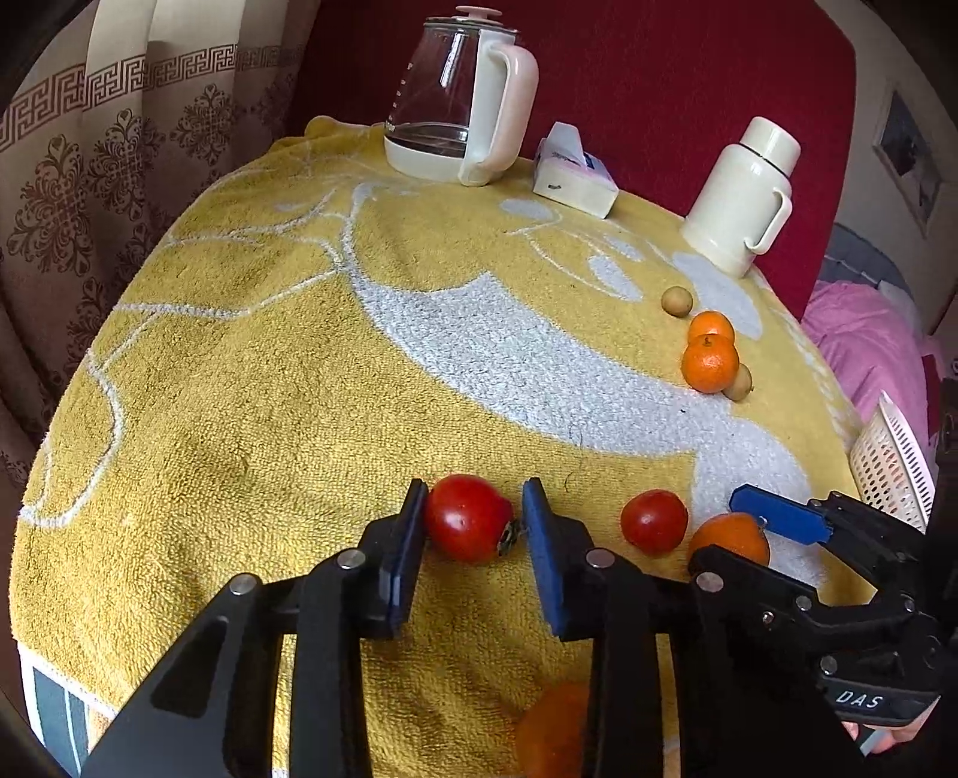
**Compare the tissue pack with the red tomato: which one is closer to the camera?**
The red tomato.

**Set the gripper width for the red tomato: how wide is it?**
Around 3.0 centimeters.

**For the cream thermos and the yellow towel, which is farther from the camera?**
The cream thermos.

